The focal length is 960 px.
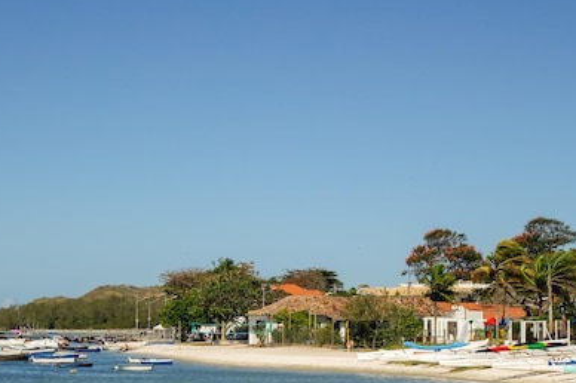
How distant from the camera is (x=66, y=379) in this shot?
258ft

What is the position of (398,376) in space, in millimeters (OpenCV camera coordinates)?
(9044, 15127, 78151)

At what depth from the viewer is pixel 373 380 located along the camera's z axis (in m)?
72.8

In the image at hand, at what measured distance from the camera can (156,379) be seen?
7691 cm

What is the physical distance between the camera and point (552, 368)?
229ft

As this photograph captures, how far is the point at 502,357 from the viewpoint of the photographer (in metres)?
79.5

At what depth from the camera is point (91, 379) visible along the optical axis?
7908cm

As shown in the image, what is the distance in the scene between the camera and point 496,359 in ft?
257

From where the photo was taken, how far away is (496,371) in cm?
7482

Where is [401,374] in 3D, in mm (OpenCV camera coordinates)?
(9458, 15281, 79591)

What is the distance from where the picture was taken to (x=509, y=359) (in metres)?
77.0
